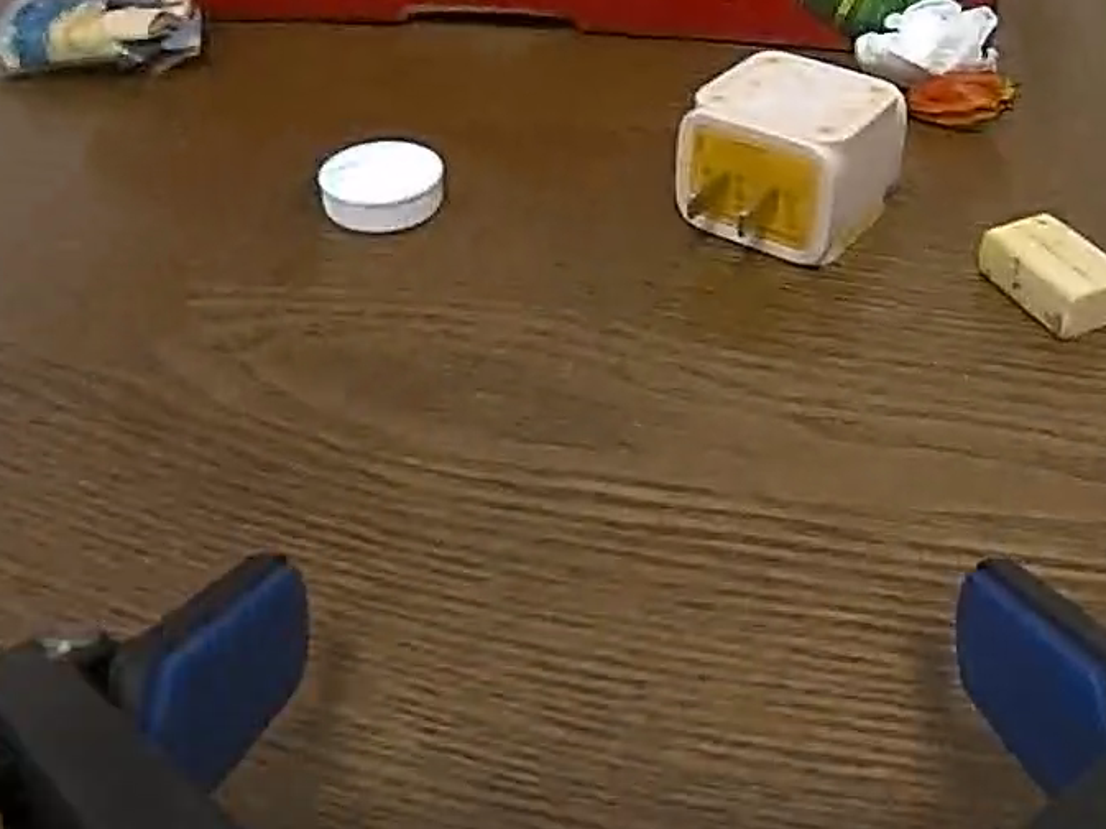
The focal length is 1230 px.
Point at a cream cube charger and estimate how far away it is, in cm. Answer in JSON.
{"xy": [786, 162], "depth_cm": 26.2}
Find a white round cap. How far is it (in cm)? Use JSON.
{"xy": [383, 186], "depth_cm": 28.5}
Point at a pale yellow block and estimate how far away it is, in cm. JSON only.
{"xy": [1057, 272], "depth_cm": 25.3}
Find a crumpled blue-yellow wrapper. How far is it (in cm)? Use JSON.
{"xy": [96, 30], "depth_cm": 35.0}
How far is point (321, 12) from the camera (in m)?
0.390
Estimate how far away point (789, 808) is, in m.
0.160
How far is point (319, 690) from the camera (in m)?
0.175
